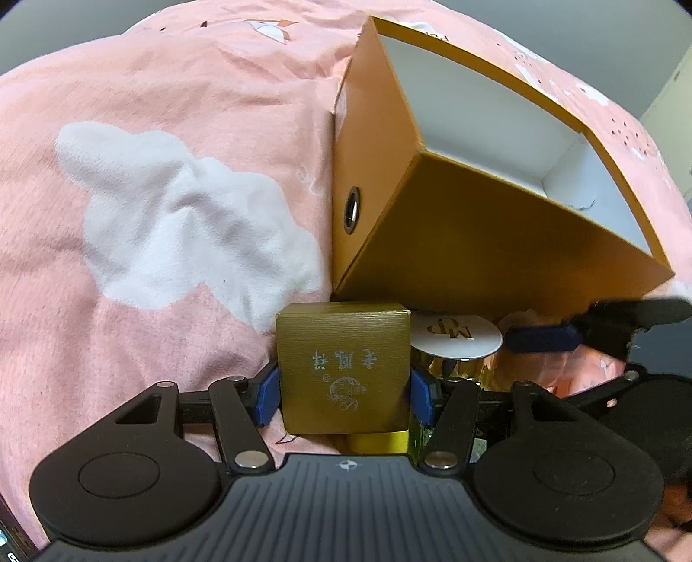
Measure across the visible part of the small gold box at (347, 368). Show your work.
True span ≈ 5.2 cm
Opposite edges: (280, 370), (410, 367)
Span in pixels = √((410 - 280)² + (370 - 367)²) = 130 px
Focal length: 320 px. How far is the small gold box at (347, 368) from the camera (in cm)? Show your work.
Depth = focal length × true span / span in pixels = 320 × 5.2 / 130 = 12.8 cm
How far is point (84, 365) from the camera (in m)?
0.082
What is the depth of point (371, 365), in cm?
12.5
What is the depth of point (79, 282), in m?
0.089
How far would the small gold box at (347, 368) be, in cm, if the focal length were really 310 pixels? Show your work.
Depth = focal length × true span / span in pixels = 310 × 5.2 / 130 = 12.4 cm
